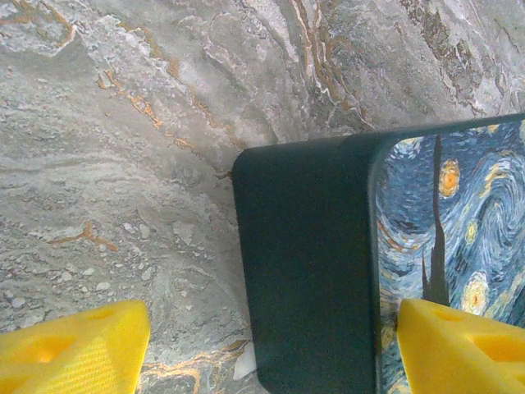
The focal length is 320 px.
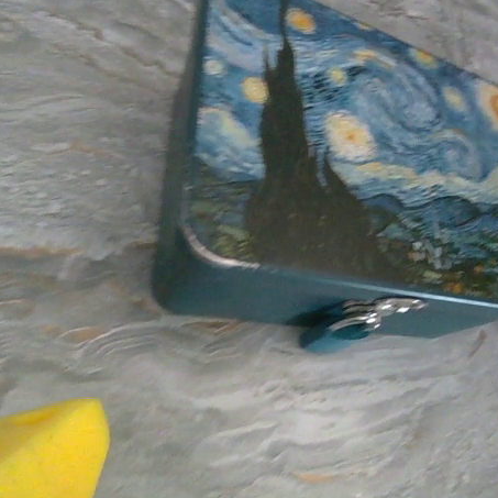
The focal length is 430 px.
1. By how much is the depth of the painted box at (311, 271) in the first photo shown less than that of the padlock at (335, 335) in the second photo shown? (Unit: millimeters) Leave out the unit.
88
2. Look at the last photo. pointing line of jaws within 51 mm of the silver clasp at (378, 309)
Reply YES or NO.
YES
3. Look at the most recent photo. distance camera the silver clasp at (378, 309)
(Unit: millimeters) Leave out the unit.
174
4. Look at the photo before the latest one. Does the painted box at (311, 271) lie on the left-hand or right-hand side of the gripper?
right
